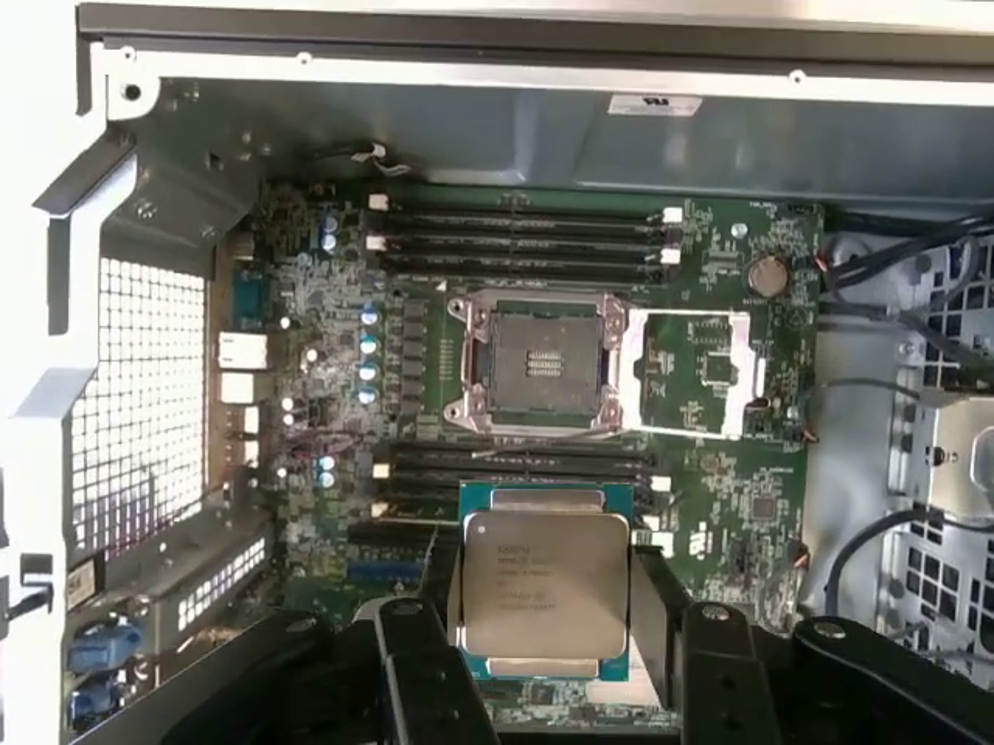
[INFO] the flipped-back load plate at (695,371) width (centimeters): 6.9
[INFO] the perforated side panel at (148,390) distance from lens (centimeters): 24.6
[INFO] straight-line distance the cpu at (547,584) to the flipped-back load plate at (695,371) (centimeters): 19.8
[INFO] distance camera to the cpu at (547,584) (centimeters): 15.9
